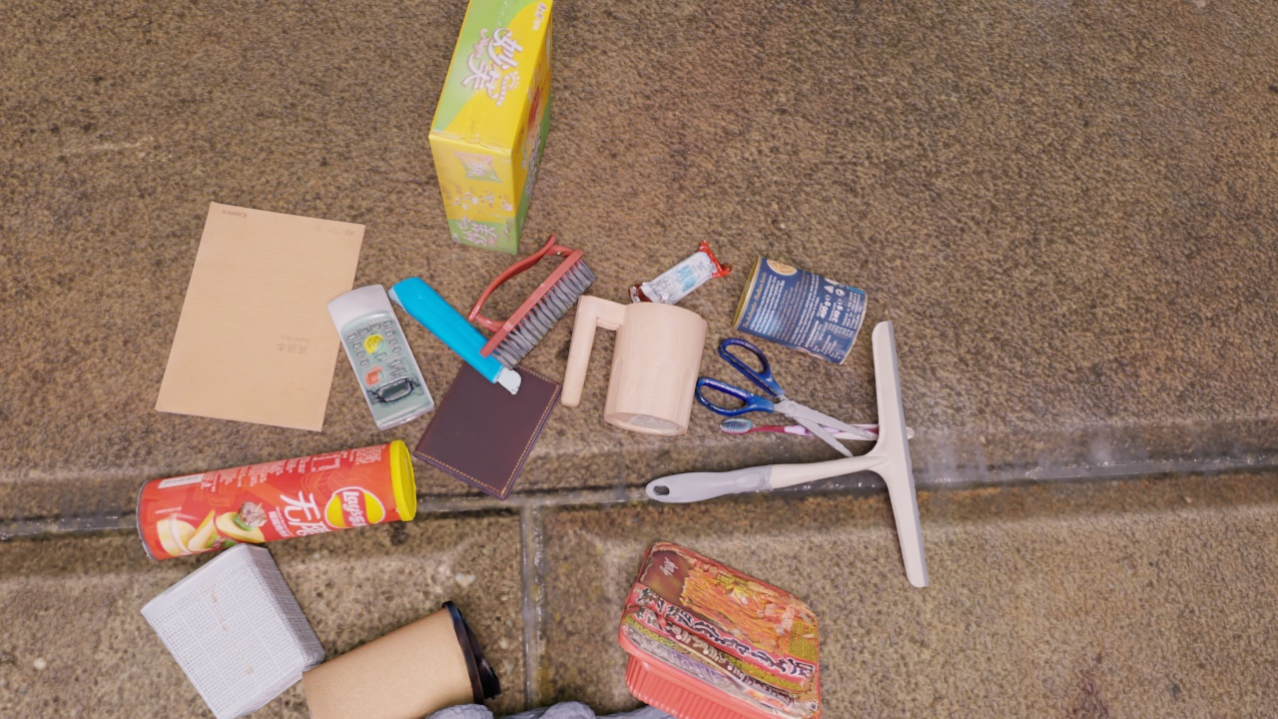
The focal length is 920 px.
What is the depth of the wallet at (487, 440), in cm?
84.8
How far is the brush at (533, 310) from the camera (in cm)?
85.1
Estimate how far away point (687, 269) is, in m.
0.887
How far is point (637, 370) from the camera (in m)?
0.794
